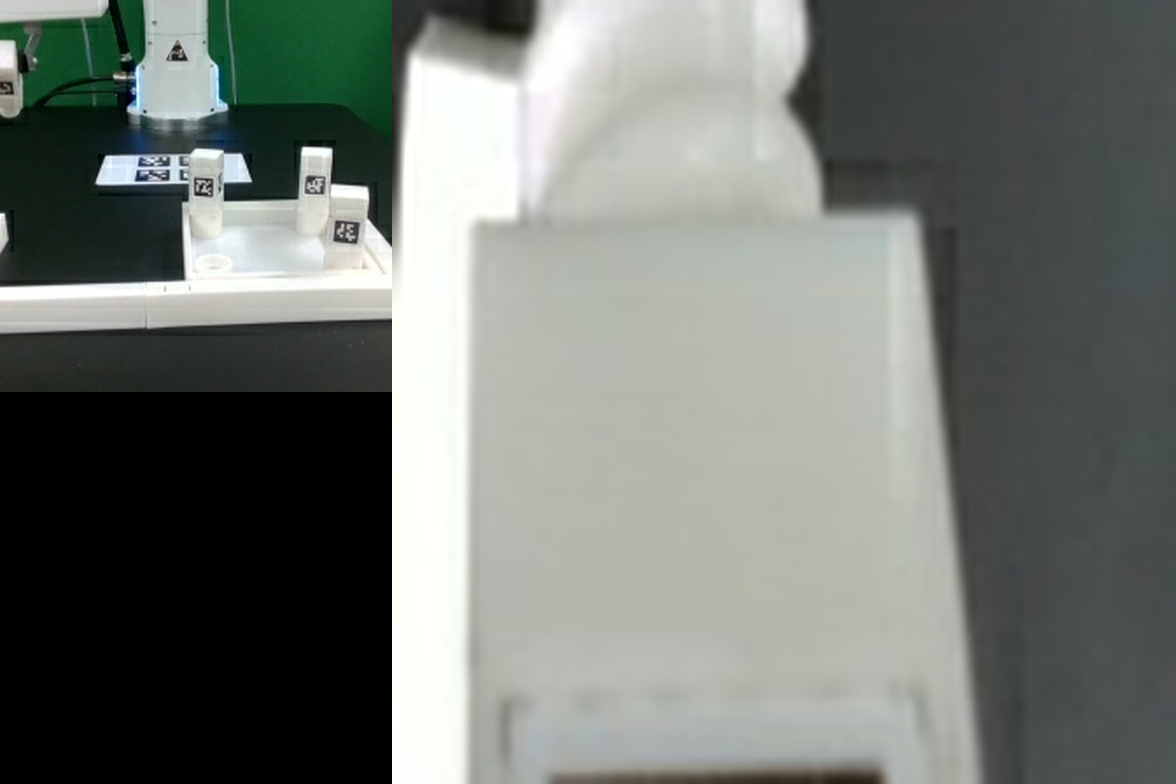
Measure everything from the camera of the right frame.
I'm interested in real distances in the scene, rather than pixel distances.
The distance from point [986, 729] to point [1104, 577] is 3 cm.
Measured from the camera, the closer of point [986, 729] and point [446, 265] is point [446, 265].
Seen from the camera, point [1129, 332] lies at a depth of 27 cm.
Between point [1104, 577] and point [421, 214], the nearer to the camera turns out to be point [421, 214].
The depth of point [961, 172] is 26 cm.
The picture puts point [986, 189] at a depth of 26 cm.
